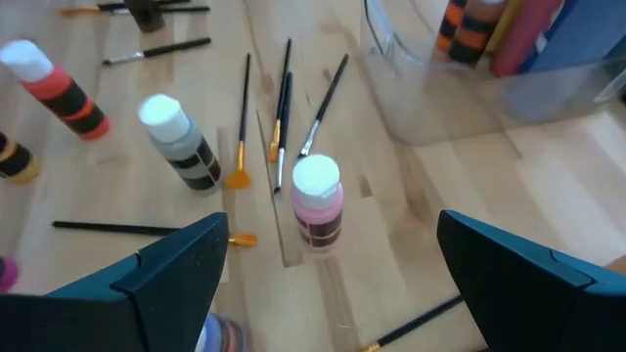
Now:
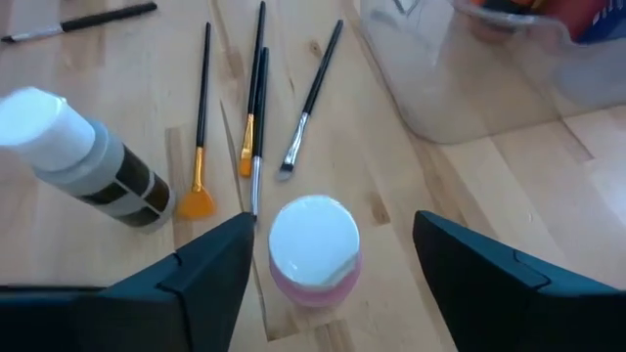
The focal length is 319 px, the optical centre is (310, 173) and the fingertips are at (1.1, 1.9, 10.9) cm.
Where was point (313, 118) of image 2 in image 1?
[322, 124]
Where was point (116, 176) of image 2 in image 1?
[197, 150]
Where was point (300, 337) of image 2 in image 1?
[306, 268]
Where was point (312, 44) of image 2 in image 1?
[325, 71]
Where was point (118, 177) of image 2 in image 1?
[198, 151]
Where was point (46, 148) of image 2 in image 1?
[167, 128]
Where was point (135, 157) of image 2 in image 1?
[205, 142]
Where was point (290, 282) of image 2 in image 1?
[300, 195]
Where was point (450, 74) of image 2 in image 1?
[418, 96]
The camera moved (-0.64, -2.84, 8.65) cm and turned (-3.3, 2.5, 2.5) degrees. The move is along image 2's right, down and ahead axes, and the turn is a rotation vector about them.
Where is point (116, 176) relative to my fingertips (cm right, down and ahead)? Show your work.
Match in image 1: (197, 150)
Lens distortion: small
With the camera's turn undone = (197, 150) rotated by (3.3, -2.5, -2.5) degrees = (179, 136)
Shift in x = 179 - 116 = 63 px
Pixels from centre = 179 - 310 = -131 px
Depth = (focal length · move right - pixels from centre · move ahead) / shift = (319 · (-0.64) - (-131) · 8.65) / 63 = (-204.16 - (-1133.15)) / 63 = 928.99 / 63 = 14.7 cm
Right of the camera = (x - centre x) · depth / focal length = (116 - 310) · 14.7 / 319 = -8.9 cm
Down from the camera = (y - centre y) · depth / focal length = (176 - 173) · 14.7 / 319 = 0.1 cm
Offset = (right, down, depth) - fingertips = (-8.9, 0.1, 14.7) - (1.1, 1.9, 10.9) = (-10.0, -1.8, 3.8) cm
Between the fingers? no
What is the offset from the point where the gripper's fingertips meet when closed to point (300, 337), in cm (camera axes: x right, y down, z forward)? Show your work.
Match in image 1: (306, 268)
Lens distortion: small
With the camera's turn undone = (306, 268) rotated by (3.3, -2.5, -2.5) degrees = (296, 249)
Shift in y = 249 - 337 = -88 px
Pixels from centre = 249 - 173 = 76 px
Depth = (focal length · move down - pixels from centre · move ahead) / shift = (319 · (-2.84) - 76 · 8.65) / (-88) = (-905.96 - 657.4) / (-88) = -1563.36 / (-88) = 17.8 cm
Right of the camera = (x - centre x) · depth / focal length = (300 - 310) · 17.8 / 319 = -0.6 cm
Down from the camera = (y - centre y) · depth / focal length = (337 - 173) · 17.8 / 319 = 9.2 cm
Offset = (right, down, depth) - fingertips = (-0.6, 9.2, 17.8) - (1.1, 1.9, 10.9) = (-1.7, 7.3, 6.9) cm
Between the fingers? no
